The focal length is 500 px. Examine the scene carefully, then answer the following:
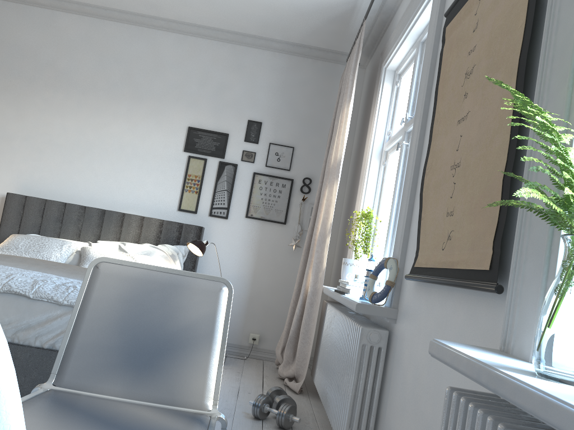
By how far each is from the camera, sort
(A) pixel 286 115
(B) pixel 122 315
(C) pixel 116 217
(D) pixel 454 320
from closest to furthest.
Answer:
(B) pixel 122 315 → (D) pixel 454 320 → (C) pixel 116 217 → (A) pixel 286 115

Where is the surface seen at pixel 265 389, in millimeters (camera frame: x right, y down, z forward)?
(-142, 1120, 3354)

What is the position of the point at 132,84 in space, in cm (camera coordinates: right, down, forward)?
(-140, -126, 447)

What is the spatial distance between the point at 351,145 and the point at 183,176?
1547 mm

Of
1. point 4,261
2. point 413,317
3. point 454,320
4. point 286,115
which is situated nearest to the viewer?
point 454,320

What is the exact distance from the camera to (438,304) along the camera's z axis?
1708 millimetres

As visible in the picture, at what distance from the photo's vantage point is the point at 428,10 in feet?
8.85

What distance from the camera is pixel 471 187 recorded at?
59.1 inches

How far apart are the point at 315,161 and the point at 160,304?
10.7 ft

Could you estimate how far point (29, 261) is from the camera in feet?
9.92

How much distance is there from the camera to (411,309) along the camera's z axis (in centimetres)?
200

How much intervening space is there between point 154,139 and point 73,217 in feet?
3.18

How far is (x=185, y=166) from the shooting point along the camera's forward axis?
175 inches

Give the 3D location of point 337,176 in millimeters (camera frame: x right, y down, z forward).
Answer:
(347, -329, 3404)

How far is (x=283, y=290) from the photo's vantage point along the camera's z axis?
4.41 metres

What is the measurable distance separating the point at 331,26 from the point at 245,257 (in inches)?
81.9

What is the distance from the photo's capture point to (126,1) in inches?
167

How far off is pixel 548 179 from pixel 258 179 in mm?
3455

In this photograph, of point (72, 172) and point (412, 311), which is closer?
point (412, 311)

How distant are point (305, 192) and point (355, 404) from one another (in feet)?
8.21

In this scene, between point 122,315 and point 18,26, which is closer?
point 122,315

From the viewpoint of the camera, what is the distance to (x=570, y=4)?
115 centimetres

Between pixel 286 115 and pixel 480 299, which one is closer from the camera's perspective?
pixel 480 299
